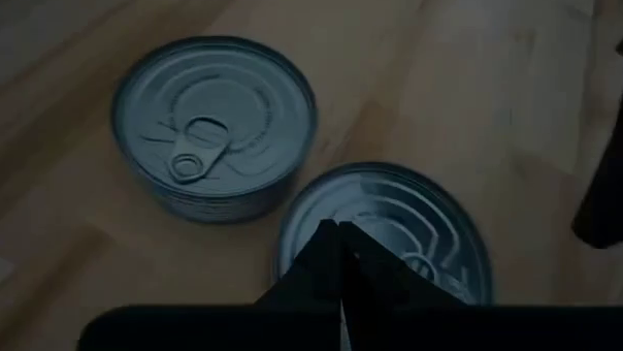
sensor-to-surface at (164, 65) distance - 15.1cm.
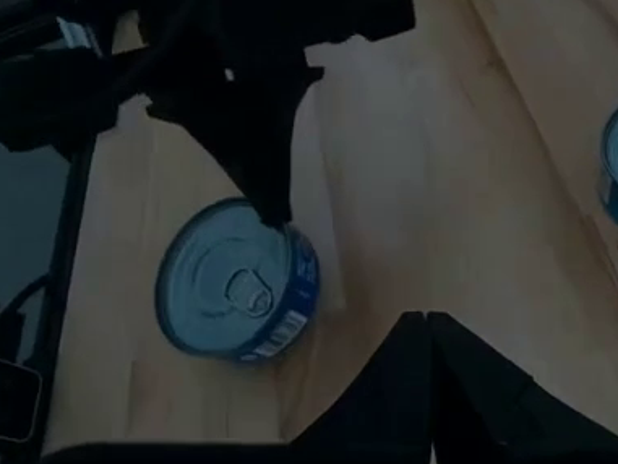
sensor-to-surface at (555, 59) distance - 33.6cm.
